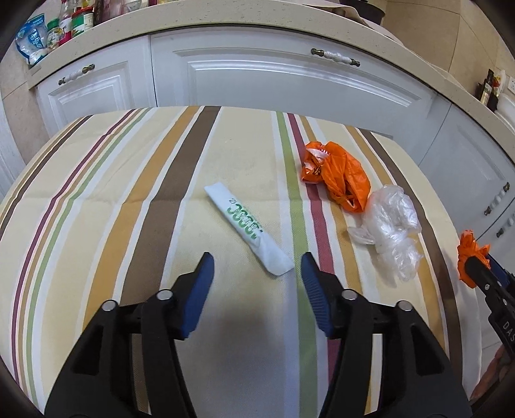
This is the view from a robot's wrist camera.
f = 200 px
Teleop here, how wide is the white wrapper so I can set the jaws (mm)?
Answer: About 17mm, judging by the image.
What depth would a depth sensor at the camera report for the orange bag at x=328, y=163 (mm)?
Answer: It's about 168mm away.
